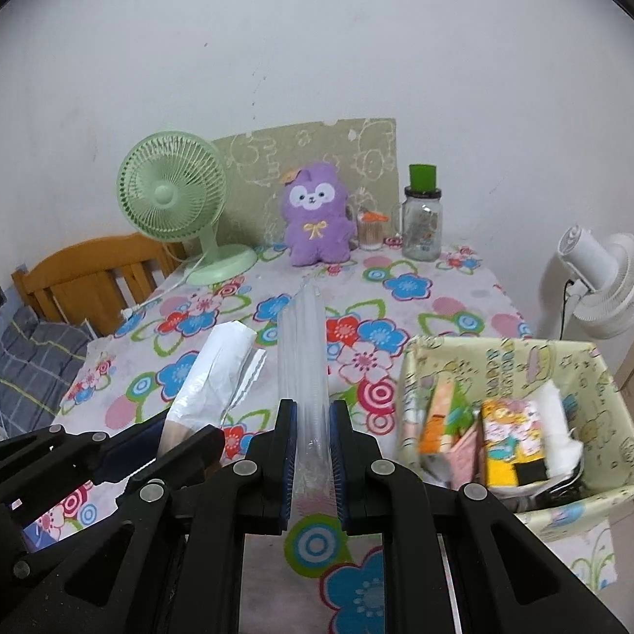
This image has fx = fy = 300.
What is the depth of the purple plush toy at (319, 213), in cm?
59.5
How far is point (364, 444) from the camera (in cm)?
9.1
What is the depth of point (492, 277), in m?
0.48
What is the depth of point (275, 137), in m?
0.56
